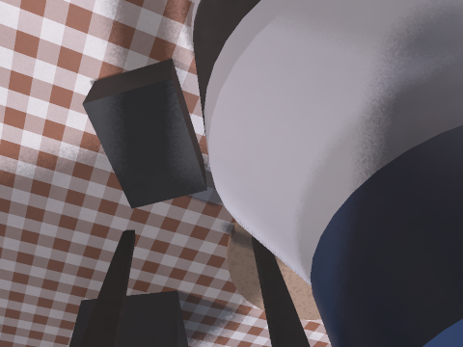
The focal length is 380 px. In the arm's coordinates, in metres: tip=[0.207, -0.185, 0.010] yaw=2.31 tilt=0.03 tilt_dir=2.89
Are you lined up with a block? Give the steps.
Block: pixel (148, 134)
Going straight down, the gripper lands at: (191, 193)
Offset right in the picture ≈ -0.015 m
Offset up in the picture ≈ 0.038 m
Picture right, in the arm's axes = (cos(yaw), sin(yaw)) = (cos(2.31), sin(2.31)) = (-0.674, 0.739)
Picture up, in the arm's axes = (-sin(yaw), cos(yaw)) = (-0.739, -0.674)
Move = offset right * picture right + offset up * picture up = -0.015 * (-0.674, 0.739) + 0.038 * (-0.739, -0.674) = (-0.018, -0.037) m
New position = tip + move = (0.207, -0.185) + (-0.018, -0.037) = (0.189, -0.222) m
Distance to move = sqrt((-0.018)^2 + (-0.037)^2) = 0.041 m
Lined up (within 0.02 m)? 0.041 >= 0.02, so no
